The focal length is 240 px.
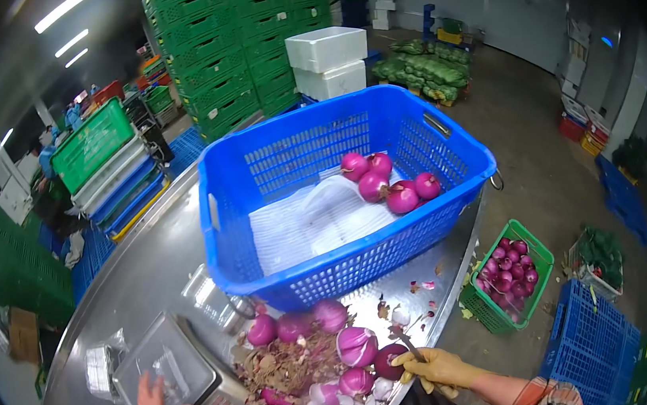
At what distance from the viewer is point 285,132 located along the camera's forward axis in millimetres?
632

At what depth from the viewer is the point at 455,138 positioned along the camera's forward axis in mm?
507

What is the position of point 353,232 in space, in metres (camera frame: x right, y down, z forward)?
(0.085, 0.084, 0.681)

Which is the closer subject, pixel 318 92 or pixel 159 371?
pixel 159 371

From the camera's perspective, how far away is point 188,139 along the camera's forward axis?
2.454 m

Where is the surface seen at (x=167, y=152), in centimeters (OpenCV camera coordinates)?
(-163.0, -54.4, 213.5)

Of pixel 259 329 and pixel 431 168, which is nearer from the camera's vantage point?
pixel 259 329

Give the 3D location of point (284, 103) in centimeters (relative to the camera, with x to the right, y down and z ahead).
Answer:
(-41.8, -106.0, 243.2)

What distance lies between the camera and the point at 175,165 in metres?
2.075

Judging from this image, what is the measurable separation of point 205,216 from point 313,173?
41.4 cm

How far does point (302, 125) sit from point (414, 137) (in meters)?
0.324

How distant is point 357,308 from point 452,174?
419mm

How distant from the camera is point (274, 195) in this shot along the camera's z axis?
766mm

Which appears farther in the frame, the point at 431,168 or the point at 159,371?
the point at 431,168

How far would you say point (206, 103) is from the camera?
1.763m

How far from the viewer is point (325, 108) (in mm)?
630

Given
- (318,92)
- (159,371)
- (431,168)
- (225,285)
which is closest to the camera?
(225,285)

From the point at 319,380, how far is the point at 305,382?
37 millimetres

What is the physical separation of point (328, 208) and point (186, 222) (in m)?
0.533

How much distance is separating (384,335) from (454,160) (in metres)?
0.459

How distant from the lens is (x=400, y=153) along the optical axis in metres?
0.757

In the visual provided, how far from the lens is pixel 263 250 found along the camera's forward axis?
66.2 centimetres

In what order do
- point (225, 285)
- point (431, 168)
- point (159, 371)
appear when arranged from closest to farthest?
1. point (225, 285)
2. point (159, 371)
3. point (431, 168)
